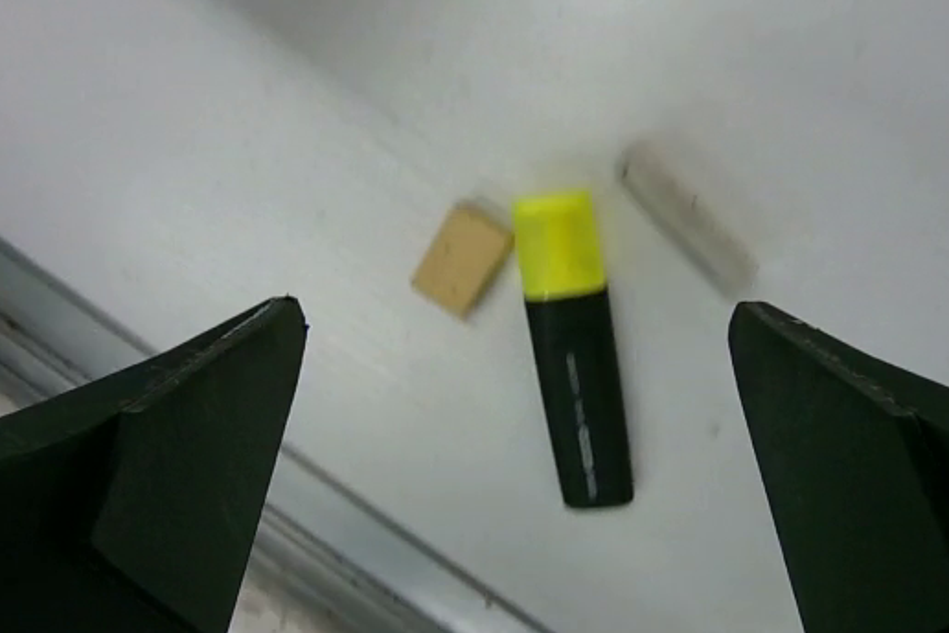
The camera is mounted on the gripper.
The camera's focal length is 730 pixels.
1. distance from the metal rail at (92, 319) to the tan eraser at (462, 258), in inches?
5.9
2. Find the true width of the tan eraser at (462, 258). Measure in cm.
2.4
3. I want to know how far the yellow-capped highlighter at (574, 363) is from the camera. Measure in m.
0.230
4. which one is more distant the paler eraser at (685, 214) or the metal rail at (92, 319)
metal rail
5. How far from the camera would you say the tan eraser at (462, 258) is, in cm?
23.8
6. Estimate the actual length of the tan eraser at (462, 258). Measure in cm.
3.5
